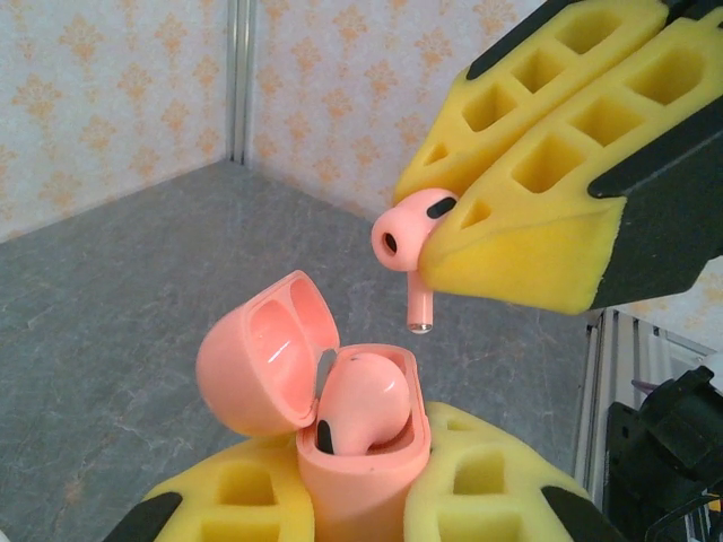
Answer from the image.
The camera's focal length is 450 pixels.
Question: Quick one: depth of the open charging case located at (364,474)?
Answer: 60mm

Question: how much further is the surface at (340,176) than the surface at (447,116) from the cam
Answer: 721mm

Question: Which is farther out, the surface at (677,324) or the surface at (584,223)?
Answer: The surface at (677,324)

